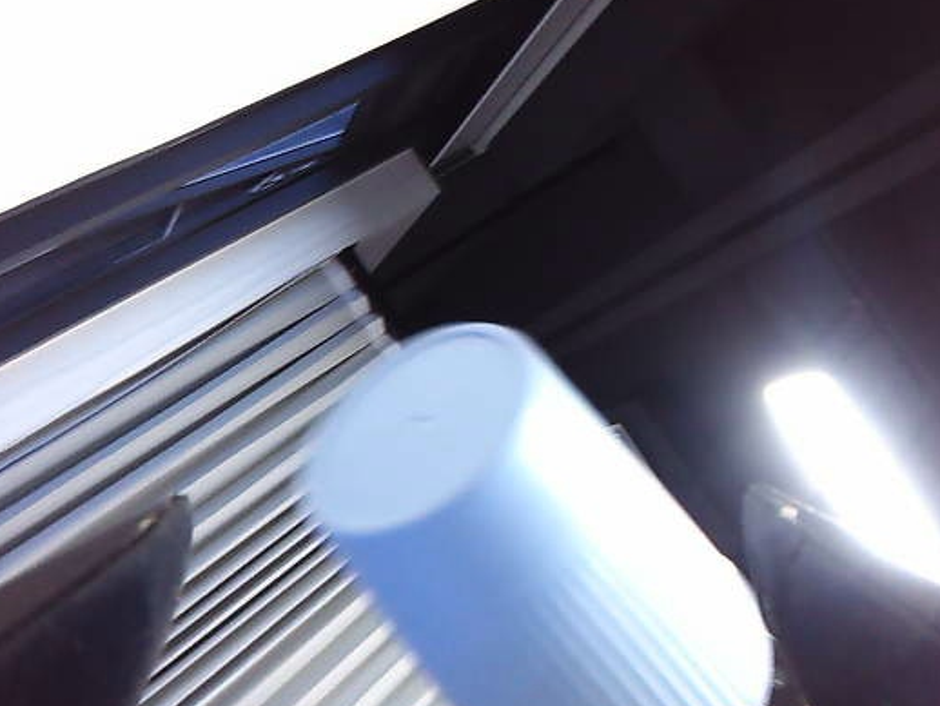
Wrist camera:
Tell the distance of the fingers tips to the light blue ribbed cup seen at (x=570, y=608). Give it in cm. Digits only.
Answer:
2.3
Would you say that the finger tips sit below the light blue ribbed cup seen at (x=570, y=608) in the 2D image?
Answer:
no
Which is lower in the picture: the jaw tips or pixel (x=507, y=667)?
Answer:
pixel (x=507, y=667)
